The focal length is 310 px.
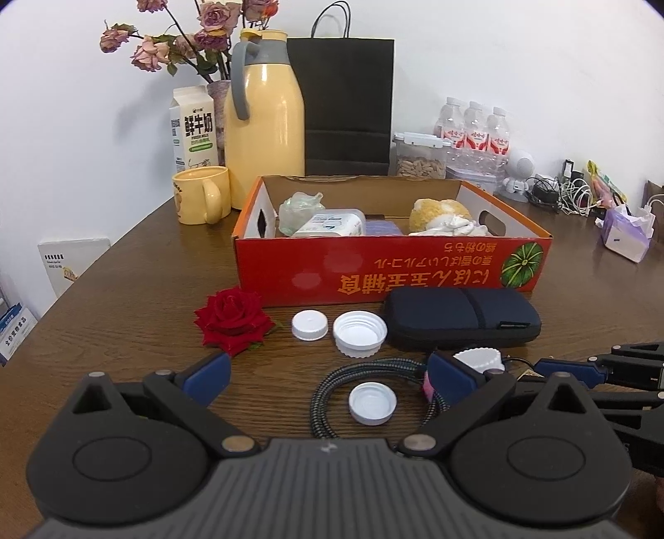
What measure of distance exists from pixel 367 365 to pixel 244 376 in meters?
0.09

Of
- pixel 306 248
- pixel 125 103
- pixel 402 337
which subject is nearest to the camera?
pixel 402 337

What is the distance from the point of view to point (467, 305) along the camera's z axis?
0.773ft

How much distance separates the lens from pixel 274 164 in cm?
46.8

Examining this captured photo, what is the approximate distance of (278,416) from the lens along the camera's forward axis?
0.18 meters

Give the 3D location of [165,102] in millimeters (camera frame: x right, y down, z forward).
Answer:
(-412, -438, 608)

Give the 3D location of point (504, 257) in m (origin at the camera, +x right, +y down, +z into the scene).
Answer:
(0.175, -0.020, 0.277)

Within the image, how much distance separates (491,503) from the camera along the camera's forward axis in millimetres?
38

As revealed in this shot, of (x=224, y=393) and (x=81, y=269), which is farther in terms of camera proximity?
(x=81, y=269)

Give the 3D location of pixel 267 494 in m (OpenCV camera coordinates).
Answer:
(-0.011, 0.038, 0.044)

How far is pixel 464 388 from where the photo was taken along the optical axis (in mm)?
102

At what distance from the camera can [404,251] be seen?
0.26 m

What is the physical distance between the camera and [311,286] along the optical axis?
27.0cm

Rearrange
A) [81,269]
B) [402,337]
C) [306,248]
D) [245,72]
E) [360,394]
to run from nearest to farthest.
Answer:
1. [360,394]
2. [402,337]
3. [306,248]
4. [245,72]
5. [81,269]

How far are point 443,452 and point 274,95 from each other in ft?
1.61

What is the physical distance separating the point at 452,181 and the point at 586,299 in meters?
0.28

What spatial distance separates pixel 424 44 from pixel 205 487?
80.3cm

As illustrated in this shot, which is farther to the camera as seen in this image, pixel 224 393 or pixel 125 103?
pixel 125 103

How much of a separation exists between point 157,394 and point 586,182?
102.6 cm

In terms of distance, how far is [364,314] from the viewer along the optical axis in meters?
0.25

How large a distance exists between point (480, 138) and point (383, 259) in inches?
22.23

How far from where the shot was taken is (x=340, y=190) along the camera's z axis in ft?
1.49

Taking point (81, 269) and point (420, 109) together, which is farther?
point (81, 269)
